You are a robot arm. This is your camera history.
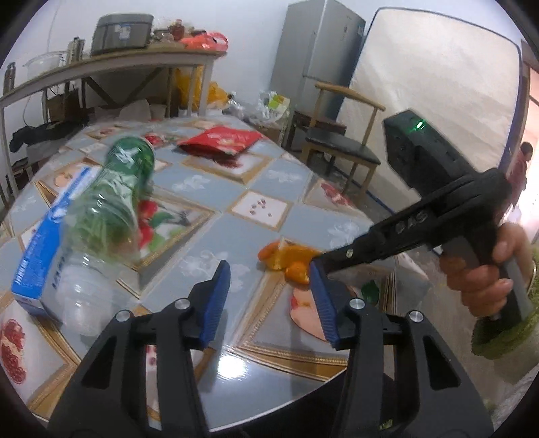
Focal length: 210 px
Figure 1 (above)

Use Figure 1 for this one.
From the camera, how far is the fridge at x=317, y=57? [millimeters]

1384 mm, roughly.

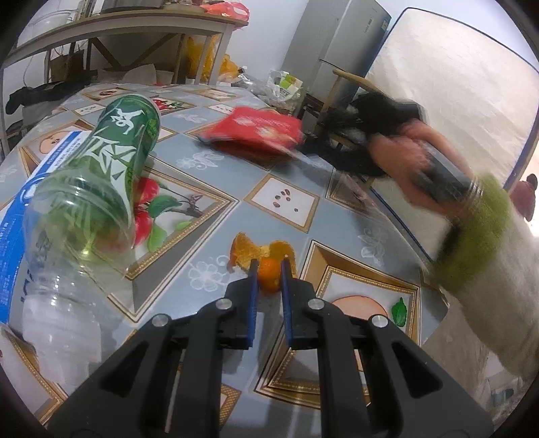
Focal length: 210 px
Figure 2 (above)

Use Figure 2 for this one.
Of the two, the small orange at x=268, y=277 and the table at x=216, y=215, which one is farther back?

That would be the table.

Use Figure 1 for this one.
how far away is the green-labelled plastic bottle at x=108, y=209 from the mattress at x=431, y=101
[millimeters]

approx 1732 mm

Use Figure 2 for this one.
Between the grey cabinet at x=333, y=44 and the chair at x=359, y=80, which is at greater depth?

Farther: the grey cabinet

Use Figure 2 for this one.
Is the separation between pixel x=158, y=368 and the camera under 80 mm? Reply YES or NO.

YES

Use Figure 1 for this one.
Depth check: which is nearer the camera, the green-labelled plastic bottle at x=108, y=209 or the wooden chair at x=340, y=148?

It looks like the green-labelled plastic bottle is nearer.

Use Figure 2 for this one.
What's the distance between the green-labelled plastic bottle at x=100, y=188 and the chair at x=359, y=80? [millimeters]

Just about 1302 mm.

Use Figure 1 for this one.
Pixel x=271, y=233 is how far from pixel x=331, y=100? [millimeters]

1947 mm or so.

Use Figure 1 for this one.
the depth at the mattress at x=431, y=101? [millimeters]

973 mm.

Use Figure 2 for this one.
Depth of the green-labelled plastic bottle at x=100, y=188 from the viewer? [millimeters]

It's about 74 mm away.

